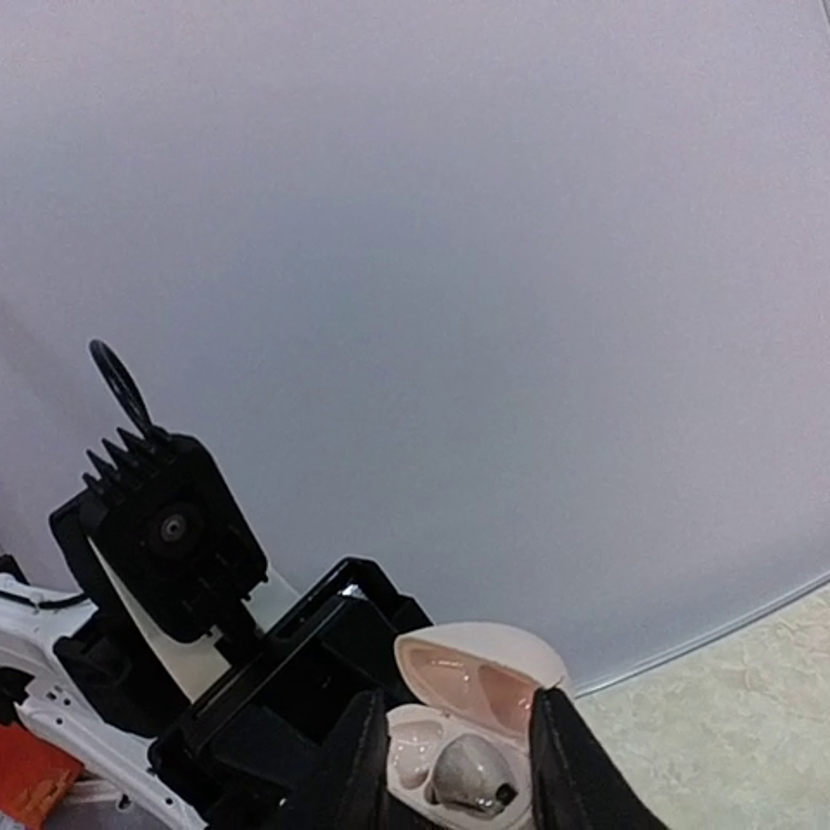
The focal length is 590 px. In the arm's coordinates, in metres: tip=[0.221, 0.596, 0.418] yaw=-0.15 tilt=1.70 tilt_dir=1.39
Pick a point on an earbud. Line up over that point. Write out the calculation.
Earbud: at (472, 778)
Going straight down, the gripper lands at: (470, 744)
Gap right in the image ≈ 0.000 m
Gap up in the image ≈ -0.007 m
Image right, in the arm's axes = (cos(yaw), sin(yaw)) = (cos(-0.15), sin(-0.15)) = (0.989, -0.149)
Image up, in the arm's axes = (-sin(yaw), cos(yaw)) = (0.149, 0.989)
Move = gap right · image right + gap up · image up = 0.000 · (0.989, -0.149) + (-0.007) · (0.149, 0.989) = (-0.001, -0.007) m
Goal = tip + move = (0.221, 0.596) + (-0.001, -0.007) = (0.220, 0.589) m
Length of the move = √((-0.001)² + (-0.007)²) = 0.007 m
Already lined up (within 0.02 m)? 0.007 < 0.02, so yes
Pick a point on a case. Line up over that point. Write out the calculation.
Case: at (485, 666)
Going straight down, the gripper lands at: (470, 744)
Gap right in the image ≈ 0.005 m
Gap up in the image ≈ 0.011 m
Image right, in the arm's axes = (cos(yaw), sin(yaw)) = (cos(-0.15), sin(-0.15)) = (0.989, -0.149)
Image up, in the arm's axes = (-sin(yaw), cos(yaw)) = (0.149, 0.989)
Move = gap right · image right + gap up · image up = 0.005 · (0.989, -0.149) + 0.011 · (0.149, 0.989) = (0.007, 0.010) m
Goal = tip + move = (0.221, 0.596) + (0.007, 0.010) = (0.228, 0.606) m
Length of the move = √(0.007² + 0.010²) = 0.012 m
Already lined up (within 0.02 m)? 0.012 < 0.02, so yes
